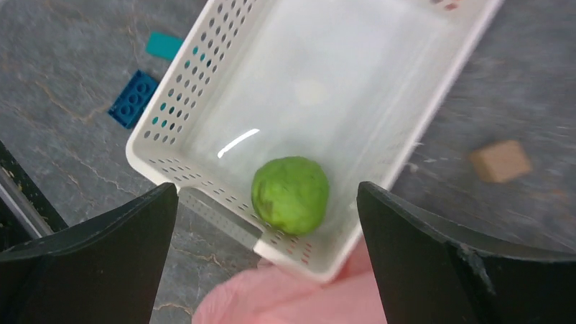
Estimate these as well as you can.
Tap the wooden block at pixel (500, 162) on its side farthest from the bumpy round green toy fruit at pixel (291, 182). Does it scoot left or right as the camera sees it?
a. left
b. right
a
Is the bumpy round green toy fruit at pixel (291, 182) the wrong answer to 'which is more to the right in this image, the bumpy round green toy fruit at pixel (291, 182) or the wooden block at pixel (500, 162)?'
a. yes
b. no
a
